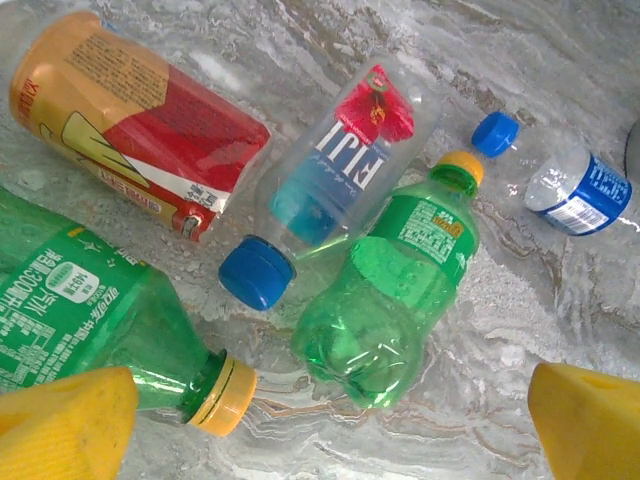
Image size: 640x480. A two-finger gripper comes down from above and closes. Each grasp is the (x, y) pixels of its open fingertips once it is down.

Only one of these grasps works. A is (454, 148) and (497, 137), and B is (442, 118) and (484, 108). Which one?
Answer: A

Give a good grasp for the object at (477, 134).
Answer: [[469, 170], [477, 114]]

